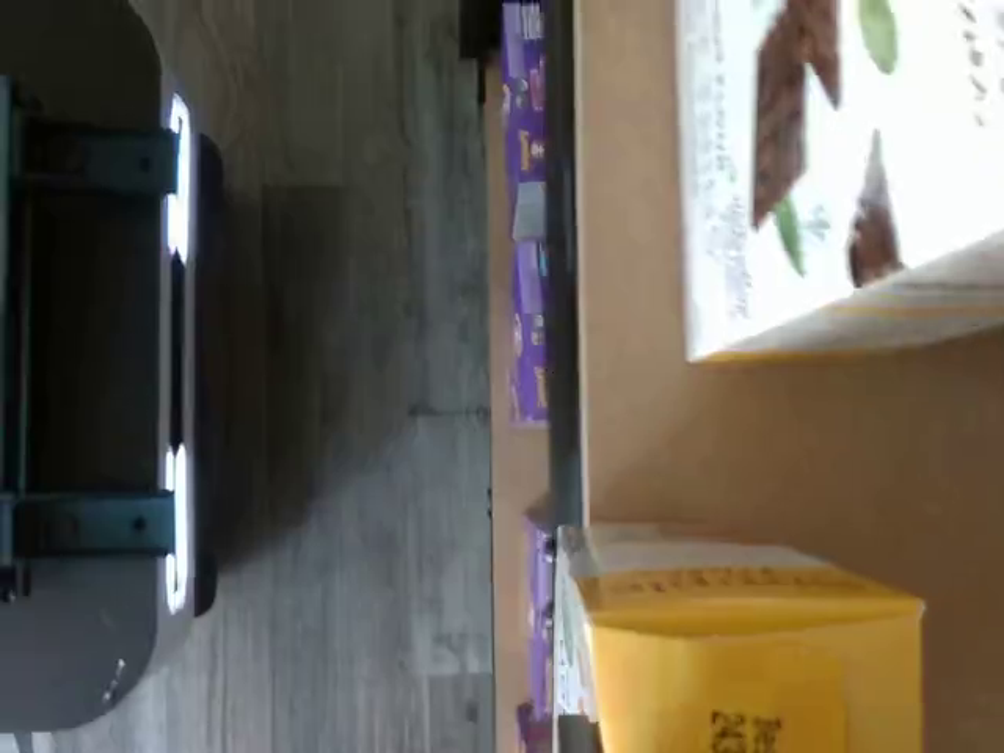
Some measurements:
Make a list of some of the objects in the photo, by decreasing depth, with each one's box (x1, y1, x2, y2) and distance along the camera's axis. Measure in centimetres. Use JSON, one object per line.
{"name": "purple box", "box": [500, 2, 546, 242], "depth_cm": 72.8}
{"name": "purple box", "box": [510, 242, 547, 425], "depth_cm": 72.7}
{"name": "purple box", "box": [526, 516, 555, 720], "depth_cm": 70.3}
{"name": "white box", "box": [678, 0, 1004, 361], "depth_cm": 15.1}

